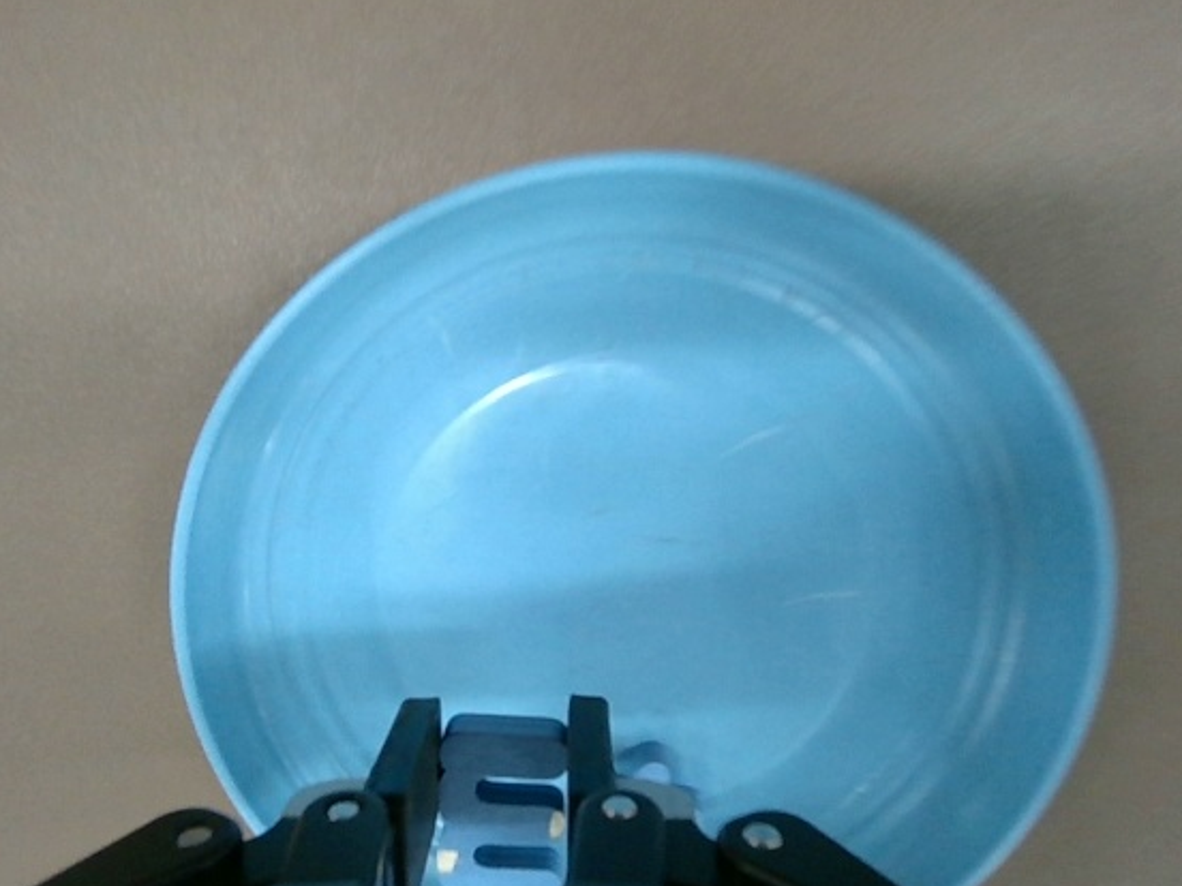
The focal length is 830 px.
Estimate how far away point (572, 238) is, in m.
0.170
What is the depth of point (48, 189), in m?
0.183
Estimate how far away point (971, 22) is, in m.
0.168
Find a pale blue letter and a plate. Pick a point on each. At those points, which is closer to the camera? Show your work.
Pale blue letter: at (504, 822), depth ≈ 14.3 cm
Plate: at (718, 476), depth ≈ 18.7 cm
Compare the depths: 14.3 < 18.7
Closer: pale blue letter
